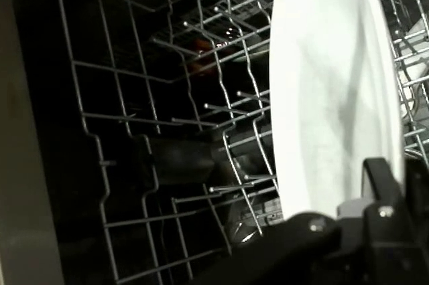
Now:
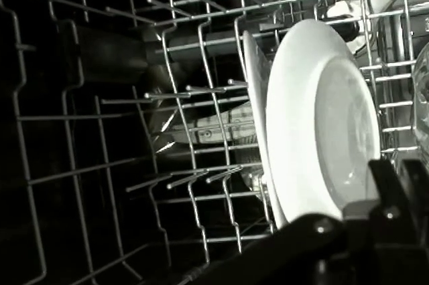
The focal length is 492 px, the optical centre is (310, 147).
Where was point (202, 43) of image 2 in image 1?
[258, 136]
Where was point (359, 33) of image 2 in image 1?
[401, 101]
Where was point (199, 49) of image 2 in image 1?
[256, 141]
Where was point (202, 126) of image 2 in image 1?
[270, 211]
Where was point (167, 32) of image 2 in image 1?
[227, 131]
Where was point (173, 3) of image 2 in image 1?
[230, 105]
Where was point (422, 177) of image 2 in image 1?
on the gripper
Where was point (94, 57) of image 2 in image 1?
[166, 163]
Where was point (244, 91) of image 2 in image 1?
hidden
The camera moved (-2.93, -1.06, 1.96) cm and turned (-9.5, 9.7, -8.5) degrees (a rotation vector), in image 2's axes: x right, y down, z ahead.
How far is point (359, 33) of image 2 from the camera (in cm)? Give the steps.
Same point in image 1: (401, 101)
Lens distortion: small
Corrected for the turn = (401, 101) rotated by (9.5, -9.7, 8.5) degrees = (330, 26)
Shift in x = 330 - 359 = -29 px
Pixels from centre = 330 - 310 = 20 px
Depth = (focal length * move right - pixels from centre * move ahead) / shift = (492 * (-2.93) - 20 * 1.96) / (-29) = (-1441.56 - 39.2) / (-29) = -1480.76 / (-29) = 51.1 cm
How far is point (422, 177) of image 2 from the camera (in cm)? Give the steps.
Same point in image 1: it moves with the camera, so can't triangulate
Estimated depth ~ 16.0 cm
